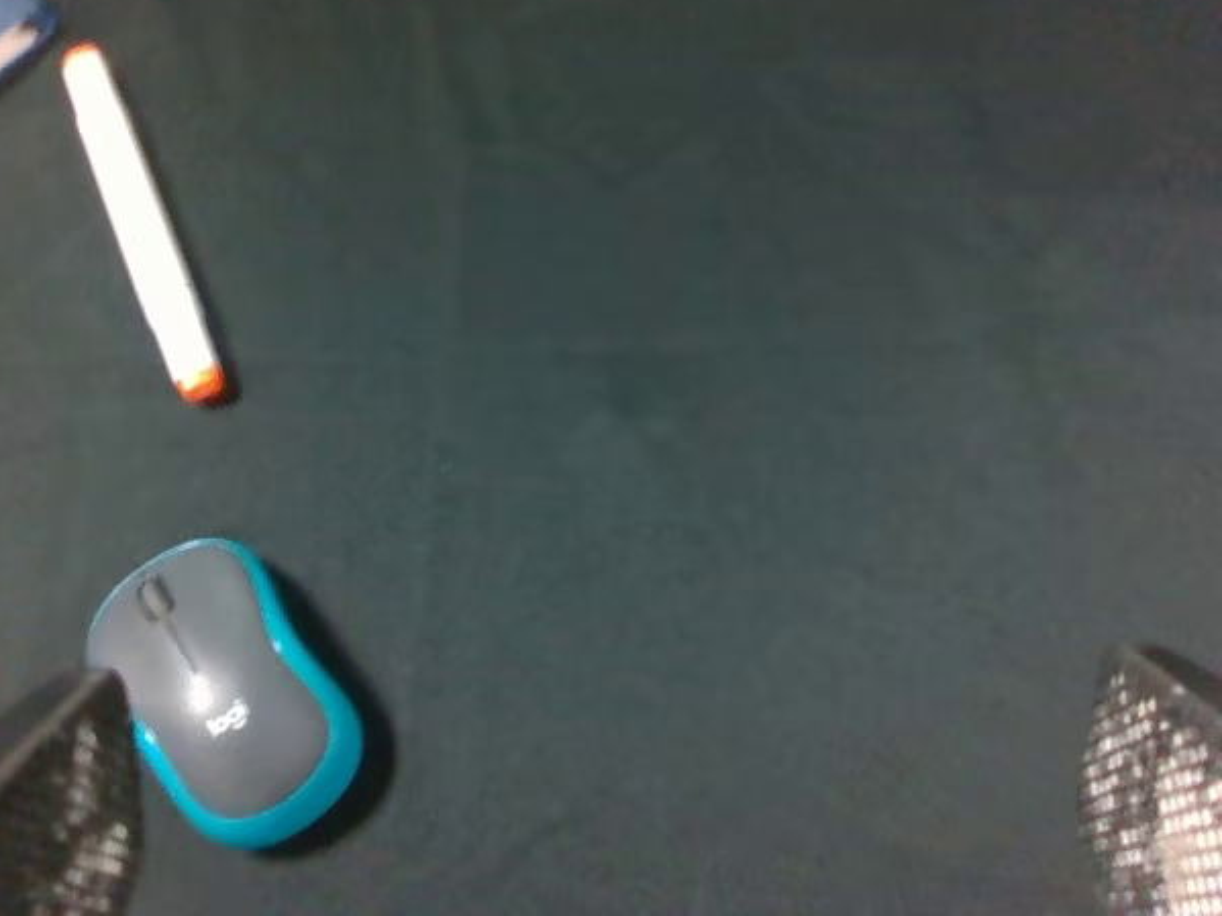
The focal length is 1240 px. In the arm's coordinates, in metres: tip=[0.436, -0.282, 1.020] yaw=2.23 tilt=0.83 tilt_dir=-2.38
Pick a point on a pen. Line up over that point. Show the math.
Pen: at (143, 223)
Spot straight below the gripper: (656, 907)
Gap right in the picture ~ -0.168 m
Gap up in the picture ~ 0.225 m
Picture right, in the arm's axes = (cos(yaw), sin(yaw)) = (cos(2.23), sin(2.23)) = (-0.612, 0.790)
Picture up, in the arm's axes = (-sin(yaw), cos(yaw)) = (-0.790, -0.612)
Move = gap right * picture right + gap up * picture up = -0.168 * (-0.612, 0.790) + 0.225 * (-0.790, -0.612) = (-0.075, -0.270) m
New position = tip + move = (0.436, -0.282) + (-0.075, -0.270) = (0.361, -0.552) m
Distance to move = sqrt((-0.075)**2 + (-0.270)**2) = 0.280 m
Lined up before the move (within 0.02 m)? 0.280 >= 0.02, so no
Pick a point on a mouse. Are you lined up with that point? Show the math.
Mouse: at (225, 690)
Spot straight below the gripper: (656, 907)
Gap right in the picture ~ -0.118 m
Gap up in the picture ~ 0.057 m
Picture right, in the arm's axes = (cos(yaw), sin(yaw)) = (cos(2.23), sin(2.23)) = (-0.612, 0.790)
Picture up, in the arm's axes = (-sin(yaw), cos(yaw)) = (-0.790, -0.612)
Move = gap right * picture right + gap up * picture up = -0.118 * (-0.612, 0.790) + 0.057 * (-0.790, -0.612) = (0.027, -0.128) m
New position = tip + move = (0.436, -0.282) + (0.027, -0.128) = (0.463, -0.410) m
Distance to move = sqrt(0.027**2 + (-0.128)**2) = 0.131 m
Lined up (within 0.02 m)? 0.131 >= 0.02, so no
